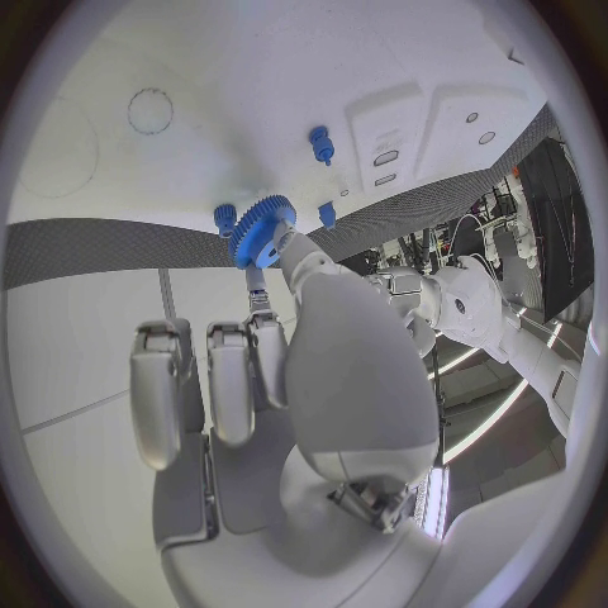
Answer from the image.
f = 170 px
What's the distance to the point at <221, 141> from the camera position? Approx. 8.1 cm
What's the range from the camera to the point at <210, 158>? Approx. 9.0 cm
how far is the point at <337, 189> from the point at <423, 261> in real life Approx. 63.4 cm
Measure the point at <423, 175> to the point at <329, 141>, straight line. Approx. 15.4 cm
